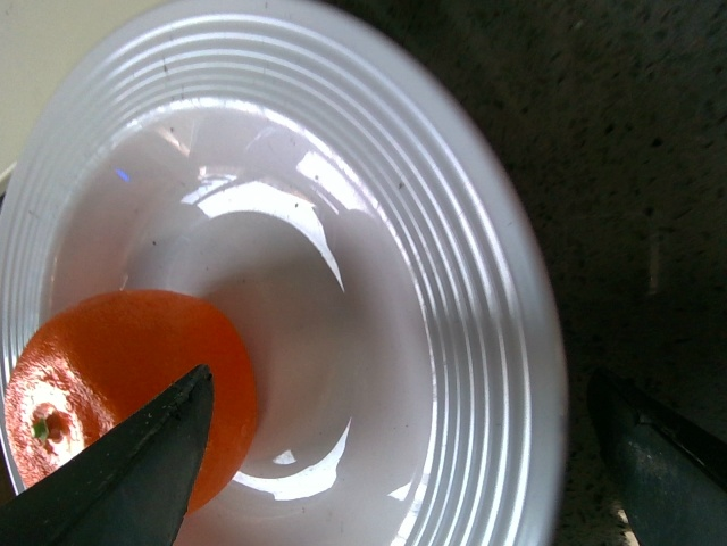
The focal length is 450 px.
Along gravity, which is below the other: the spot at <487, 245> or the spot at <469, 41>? The spot at <469, 41> is lower.
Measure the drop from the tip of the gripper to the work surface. The drop is 0.037 m.
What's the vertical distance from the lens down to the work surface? It's 0.129 m up.
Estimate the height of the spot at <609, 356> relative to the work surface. Its height is 0.000 m.
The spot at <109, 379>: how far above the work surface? Its height is 0.057 m.
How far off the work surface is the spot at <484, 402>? Its height is 0.035 m.
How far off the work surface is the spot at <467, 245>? It's 0.036 m up.
